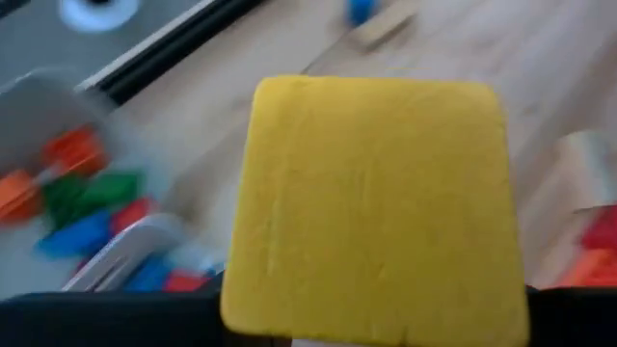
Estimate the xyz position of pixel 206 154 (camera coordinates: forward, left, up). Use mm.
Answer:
(299, 100, 21)

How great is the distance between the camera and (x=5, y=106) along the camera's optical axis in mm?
221

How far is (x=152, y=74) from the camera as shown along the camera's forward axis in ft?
1.021

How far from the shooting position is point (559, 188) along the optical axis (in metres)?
0.316

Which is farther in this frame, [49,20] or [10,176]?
[49,20]

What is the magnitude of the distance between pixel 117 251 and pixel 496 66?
409mm

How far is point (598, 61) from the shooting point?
1.199ft

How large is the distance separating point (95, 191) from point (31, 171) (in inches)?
2.57

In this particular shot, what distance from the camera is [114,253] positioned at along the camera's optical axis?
19.9cm

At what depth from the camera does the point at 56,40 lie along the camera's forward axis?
32.0 centimetres

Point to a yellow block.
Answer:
(376, 206)

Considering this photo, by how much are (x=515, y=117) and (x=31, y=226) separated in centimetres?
48.0

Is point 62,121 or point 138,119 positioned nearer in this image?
point 62,121

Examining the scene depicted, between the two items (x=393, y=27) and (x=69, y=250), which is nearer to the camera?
(x=69, y=250)

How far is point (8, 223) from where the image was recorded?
0.845ft

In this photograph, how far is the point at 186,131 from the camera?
0.995 feet

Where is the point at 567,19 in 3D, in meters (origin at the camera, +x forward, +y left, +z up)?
(0.380, -0.315, 0.192)

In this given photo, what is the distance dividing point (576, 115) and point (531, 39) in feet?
0.341
